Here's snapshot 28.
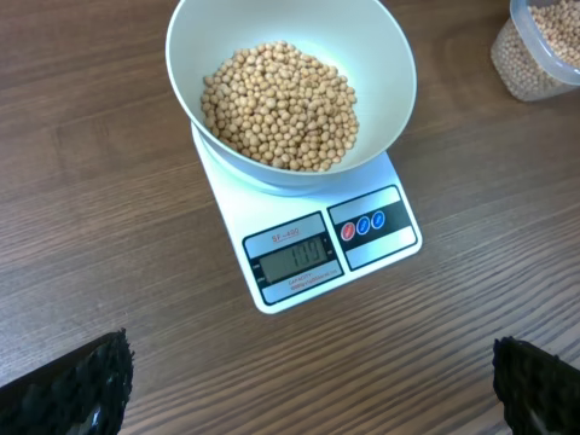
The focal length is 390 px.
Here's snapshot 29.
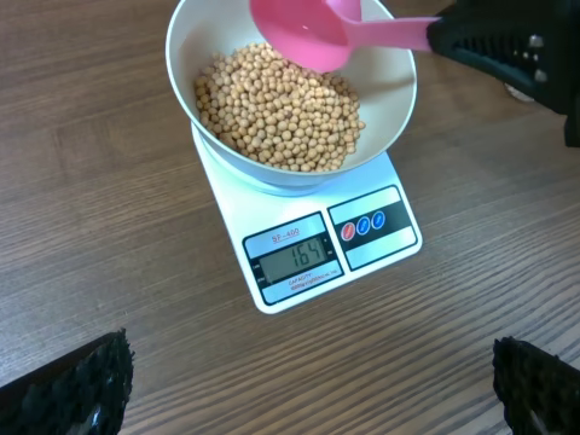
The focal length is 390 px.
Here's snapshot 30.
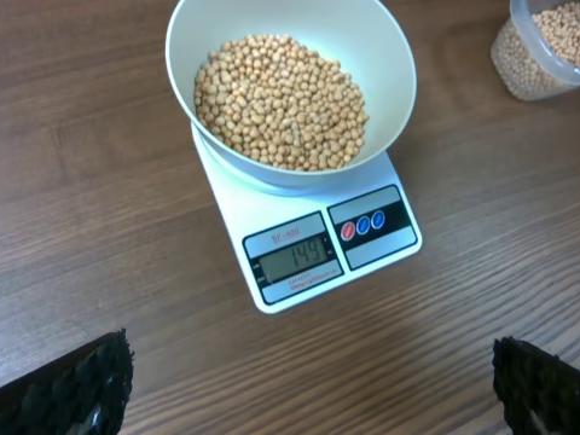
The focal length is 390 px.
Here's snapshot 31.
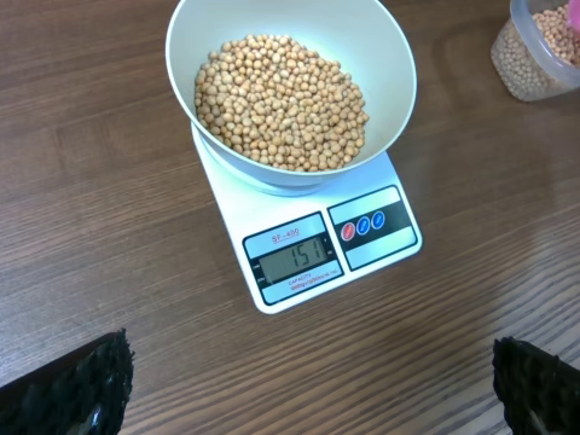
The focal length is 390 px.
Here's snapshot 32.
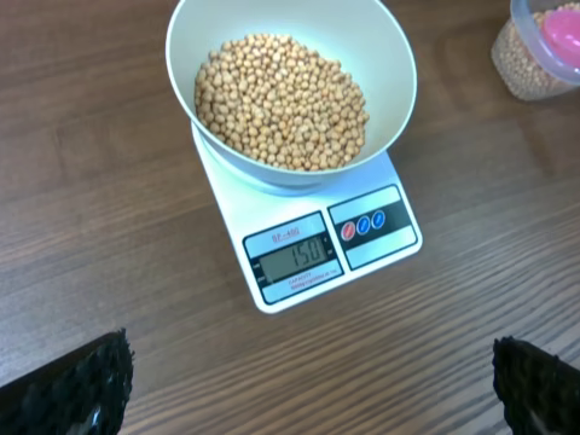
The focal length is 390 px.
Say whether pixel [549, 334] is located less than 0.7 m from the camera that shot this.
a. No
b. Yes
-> b.
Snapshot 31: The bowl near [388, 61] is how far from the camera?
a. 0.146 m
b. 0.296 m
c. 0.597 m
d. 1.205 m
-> b.
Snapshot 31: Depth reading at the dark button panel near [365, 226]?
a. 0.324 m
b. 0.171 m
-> a.
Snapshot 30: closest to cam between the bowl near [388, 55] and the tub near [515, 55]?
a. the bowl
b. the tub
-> a.
